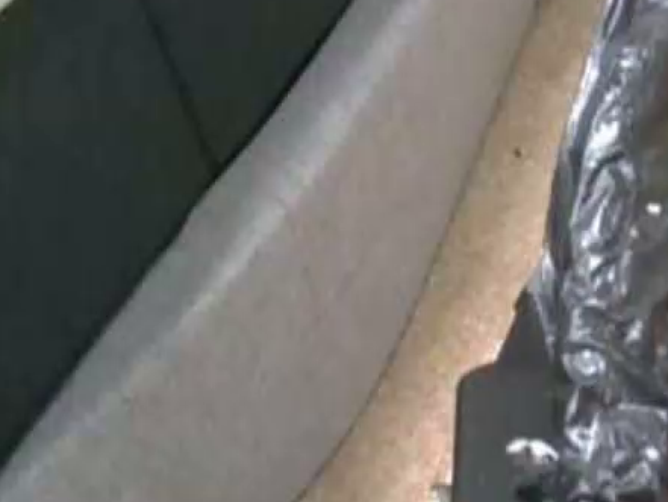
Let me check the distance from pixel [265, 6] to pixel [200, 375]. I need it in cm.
17
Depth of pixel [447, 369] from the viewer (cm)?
57
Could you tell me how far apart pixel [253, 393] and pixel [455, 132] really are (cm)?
25
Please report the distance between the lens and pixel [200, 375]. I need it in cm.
43
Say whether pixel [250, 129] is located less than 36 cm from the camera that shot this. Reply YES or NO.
NO.
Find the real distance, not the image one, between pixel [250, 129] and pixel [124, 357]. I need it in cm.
13
